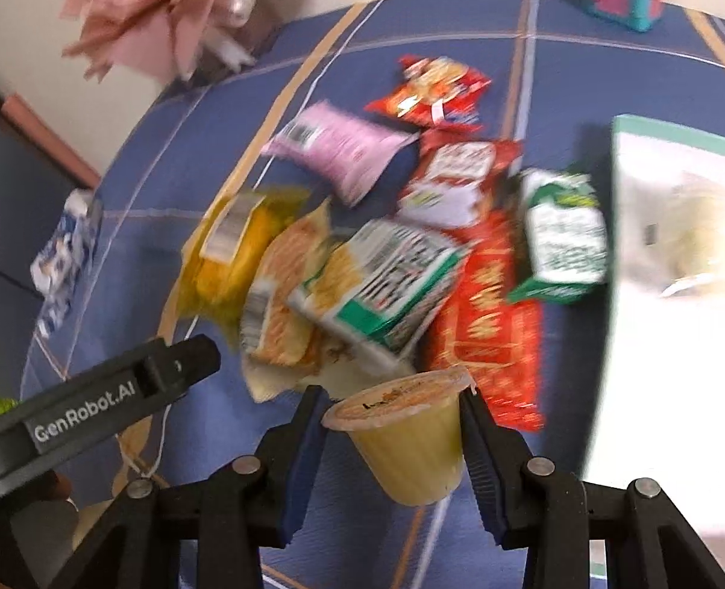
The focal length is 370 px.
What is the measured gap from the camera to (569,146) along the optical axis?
0.19 meters

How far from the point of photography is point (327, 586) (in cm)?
14.9

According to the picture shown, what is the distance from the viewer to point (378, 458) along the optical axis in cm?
10.0

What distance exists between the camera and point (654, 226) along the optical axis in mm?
130

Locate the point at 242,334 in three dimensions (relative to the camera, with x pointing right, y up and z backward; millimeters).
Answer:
(-60, -20, -177)

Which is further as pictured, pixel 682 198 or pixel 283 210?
pixel 283 210

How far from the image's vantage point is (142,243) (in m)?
0.34

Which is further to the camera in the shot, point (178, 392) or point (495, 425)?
point (178, 392)

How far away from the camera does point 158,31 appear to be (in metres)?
0.30

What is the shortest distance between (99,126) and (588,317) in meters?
1.29

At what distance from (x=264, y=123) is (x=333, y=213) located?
164 millimetres

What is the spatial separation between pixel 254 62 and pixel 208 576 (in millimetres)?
509

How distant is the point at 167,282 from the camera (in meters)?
0.29

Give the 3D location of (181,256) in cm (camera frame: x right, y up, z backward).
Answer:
(-15.9, 3.3, -29.7)

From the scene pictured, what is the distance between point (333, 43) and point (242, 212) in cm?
28.6

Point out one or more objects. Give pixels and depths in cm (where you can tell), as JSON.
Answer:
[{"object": "barcode", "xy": [304, 135], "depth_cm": 24.1}, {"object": "long red foil packet", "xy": [488, 331], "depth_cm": 16.3}, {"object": "peel-off foil lid", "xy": [400, 400], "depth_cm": 10.4}, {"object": "yellow clear-wrapped bag", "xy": [232, 259]}, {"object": "orange-printed pouch", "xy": [286, 289], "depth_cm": 18.5}]

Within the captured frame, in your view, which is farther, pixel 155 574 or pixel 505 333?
pixel 505 333

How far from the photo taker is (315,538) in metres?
0.16
